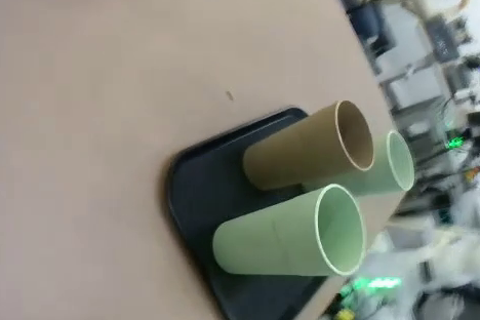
Measured along its longest side, the pale green cup at [308, 235] is about 162 mm.
Measured along its longest side, the brown cup at [326, 145] is about 161 mm.
Side to side, the width of the brown cup at [326, 145] is about 72 mm.
